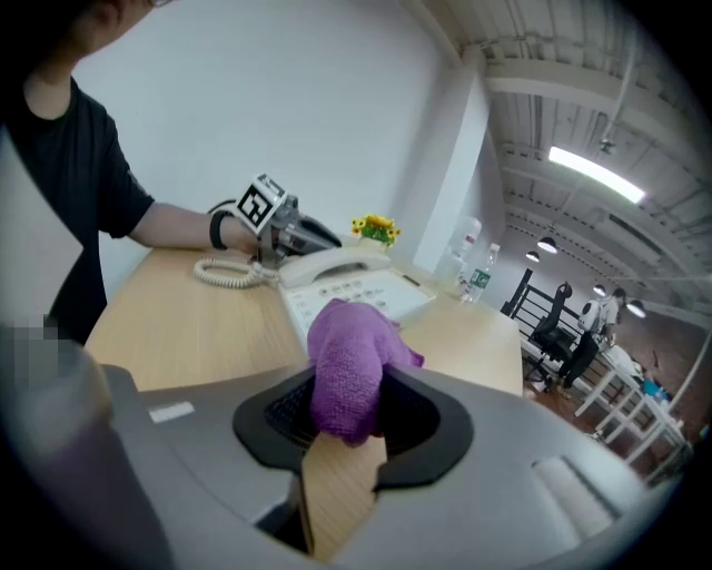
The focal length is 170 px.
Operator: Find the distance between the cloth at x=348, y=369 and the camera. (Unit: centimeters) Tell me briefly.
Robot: I'd say 7.5 cm.
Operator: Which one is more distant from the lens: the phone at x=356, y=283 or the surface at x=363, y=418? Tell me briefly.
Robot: The farther one is the phone at x=356, y=283.
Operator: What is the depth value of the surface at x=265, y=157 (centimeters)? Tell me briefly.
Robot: Maybe 62.1 cm.
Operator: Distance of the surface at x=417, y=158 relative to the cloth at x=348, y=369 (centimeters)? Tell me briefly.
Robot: 151.7 cm
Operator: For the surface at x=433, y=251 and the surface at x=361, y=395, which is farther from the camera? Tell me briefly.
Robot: The surface at x=433, y=251, by depth.
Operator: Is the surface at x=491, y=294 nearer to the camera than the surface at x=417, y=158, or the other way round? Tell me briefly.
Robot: The closer one is the surface at x=417, y=158.
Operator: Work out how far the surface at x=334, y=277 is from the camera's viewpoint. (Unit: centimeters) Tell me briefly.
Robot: 26.5 cm from the camera.
